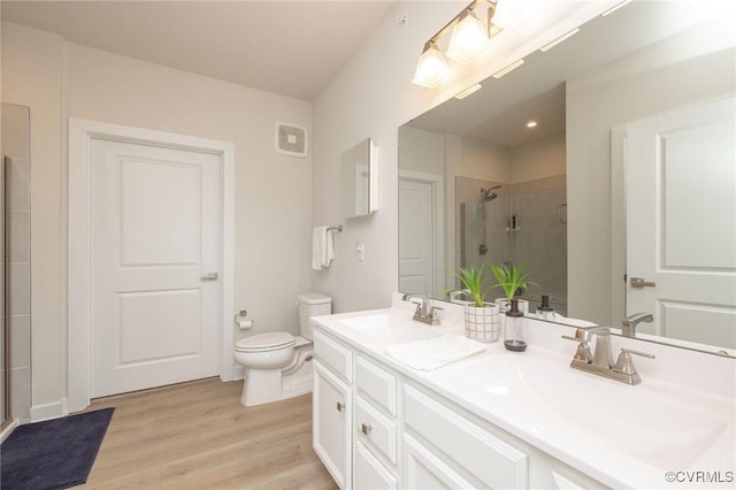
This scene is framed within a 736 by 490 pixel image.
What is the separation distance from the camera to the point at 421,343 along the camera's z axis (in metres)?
1.14

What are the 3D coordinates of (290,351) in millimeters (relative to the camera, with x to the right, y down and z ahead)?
(-562, 770, 2264)

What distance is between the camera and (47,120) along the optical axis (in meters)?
2.01

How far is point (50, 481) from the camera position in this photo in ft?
4.80

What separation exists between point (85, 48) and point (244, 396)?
2.67m

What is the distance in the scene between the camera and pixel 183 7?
181 cm

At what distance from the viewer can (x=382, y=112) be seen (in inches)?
76.0

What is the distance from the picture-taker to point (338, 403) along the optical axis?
129cm

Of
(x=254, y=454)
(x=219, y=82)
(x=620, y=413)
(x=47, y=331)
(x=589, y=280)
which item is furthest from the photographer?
(x=219, y=82)

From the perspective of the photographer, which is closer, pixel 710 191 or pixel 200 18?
pixel 710 191

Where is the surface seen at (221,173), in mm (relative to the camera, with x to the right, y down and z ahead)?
(-1250, -613, 2668)

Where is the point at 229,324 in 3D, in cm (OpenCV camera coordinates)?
(-115, 66, 259)

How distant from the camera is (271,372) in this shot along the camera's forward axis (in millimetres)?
2271

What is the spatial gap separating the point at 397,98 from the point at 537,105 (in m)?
0.87

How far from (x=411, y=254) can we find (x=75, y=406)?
8.12 feet

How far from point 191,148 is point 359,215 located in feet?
5.18

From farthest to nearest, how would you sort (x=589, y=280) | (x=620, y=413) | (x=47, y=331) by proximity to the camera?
(x=47, y=331) > (x=589, y=280) > (x=620, y=413)

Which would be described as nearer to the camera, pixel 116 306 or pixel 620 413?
pixel 620 413

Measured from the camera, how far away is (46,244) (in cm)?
201

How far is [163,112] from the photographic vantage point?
2.43m

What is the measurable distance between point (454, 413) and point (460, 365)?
0.19m

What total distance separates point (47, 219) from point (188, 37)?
4.90 ft

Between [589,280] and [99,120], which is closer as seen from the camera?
[589,280]
